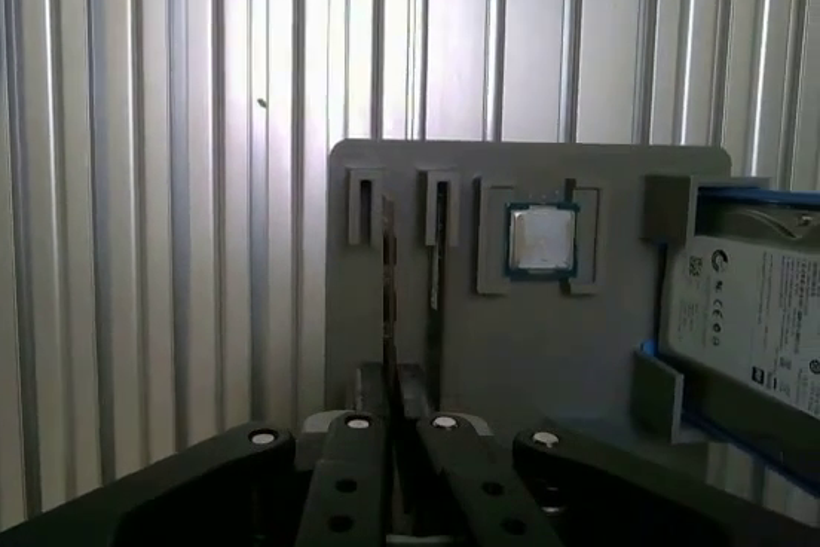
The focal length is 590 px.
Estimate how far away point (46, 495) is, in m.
0.30
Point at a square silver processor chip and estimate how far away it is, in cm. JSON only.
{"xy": [541, 229], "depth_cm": 28.3}
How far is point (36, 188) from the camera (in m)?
0.29
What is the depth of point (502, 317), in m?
0.30
